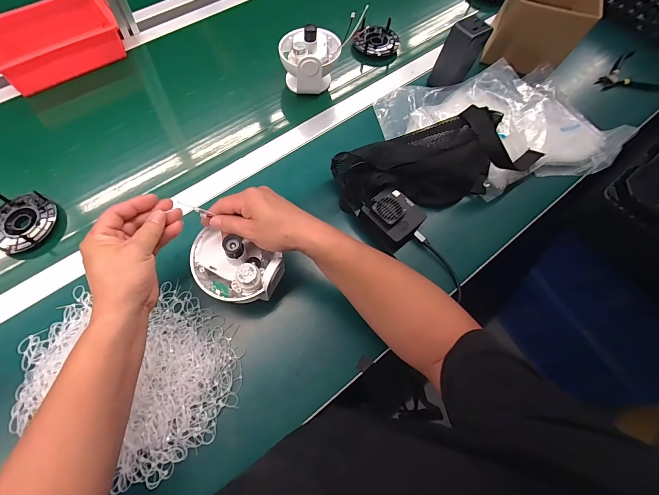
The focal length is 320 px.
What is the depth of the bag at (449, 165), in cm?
52.1
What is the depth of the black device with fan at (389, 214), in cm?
50.3
